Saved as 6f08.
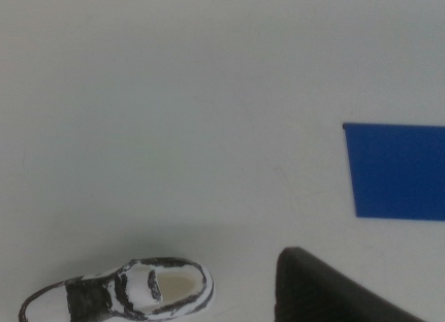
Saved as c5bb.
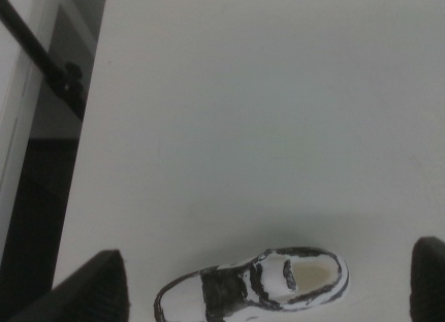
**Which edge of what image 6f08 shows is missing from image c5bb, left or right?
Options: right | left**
right

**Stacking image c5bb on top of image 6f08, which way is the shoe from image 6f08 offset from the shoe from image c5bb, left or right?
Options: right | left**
left

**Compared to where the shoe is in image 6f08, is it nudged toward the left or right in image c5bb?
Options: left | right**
right

